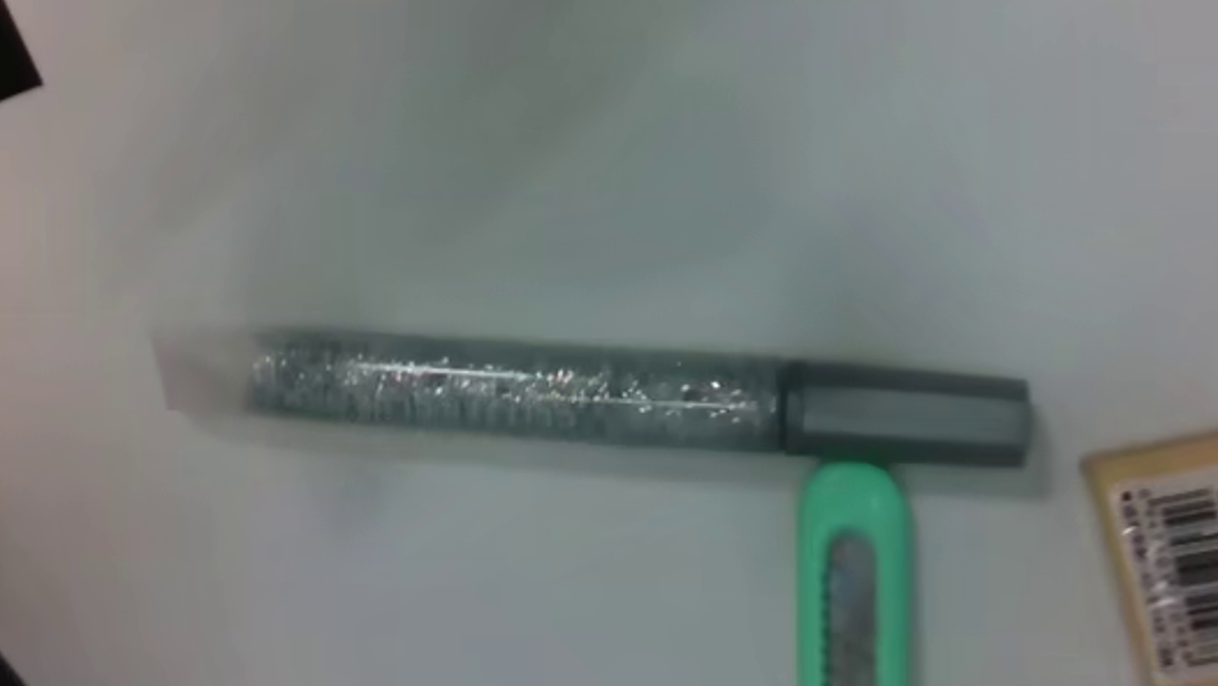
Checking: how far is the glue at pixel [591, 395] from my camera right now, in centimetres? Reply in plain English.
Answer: The camera depth at the glue at pixel [591, 395] is 20.4 centimetres.
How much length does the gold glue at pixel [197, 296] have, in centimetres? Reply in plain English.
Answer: I'd need a view that shows the gold glue, and this one doesn't.
